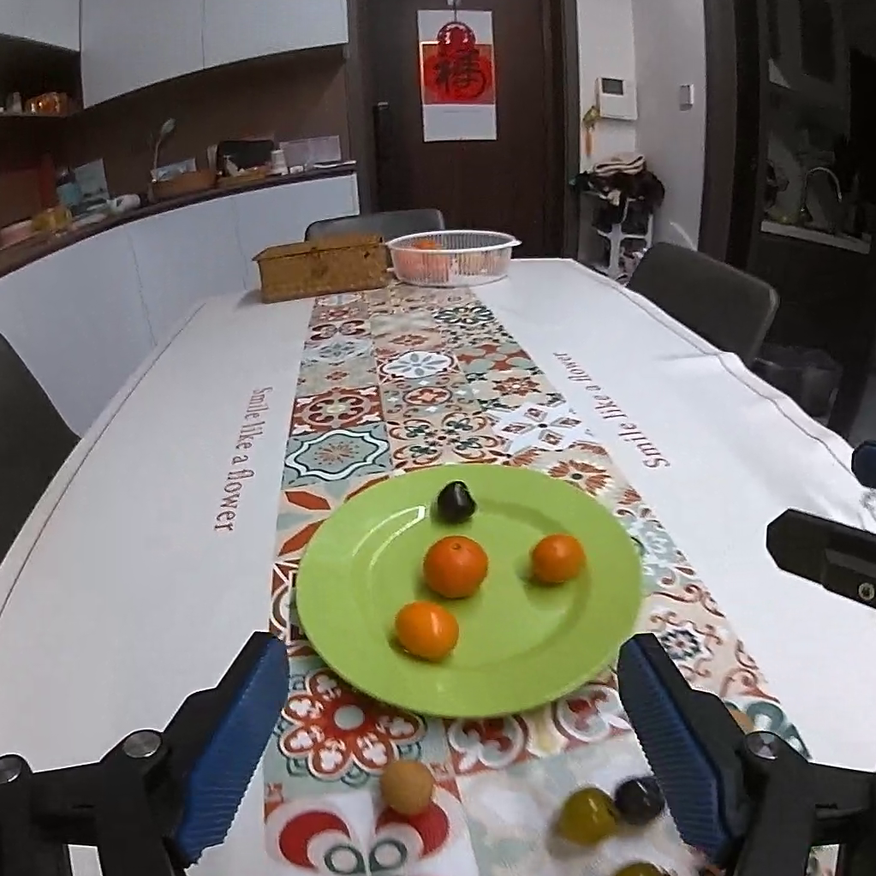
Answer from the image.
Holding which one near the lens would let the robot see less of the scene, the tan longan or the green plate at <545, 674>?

The green plate

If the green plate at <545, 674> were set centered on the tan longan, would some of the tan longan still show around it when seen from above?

No

